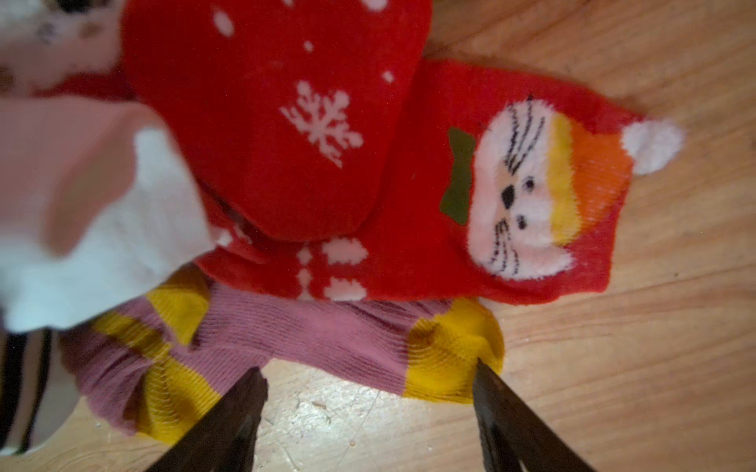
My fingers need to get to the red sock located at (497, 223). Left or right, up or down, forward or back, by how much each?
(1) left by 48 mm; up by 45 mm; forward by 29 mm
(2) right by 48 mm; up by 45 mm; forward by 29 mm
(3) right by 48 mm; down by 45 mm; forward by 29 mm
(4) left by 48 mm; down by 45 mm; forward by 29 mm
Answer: 2
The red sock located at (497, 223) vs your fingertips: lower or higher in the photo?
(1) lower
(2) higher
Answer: 2
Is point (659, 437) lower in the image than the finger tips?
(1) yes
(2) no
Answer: 1
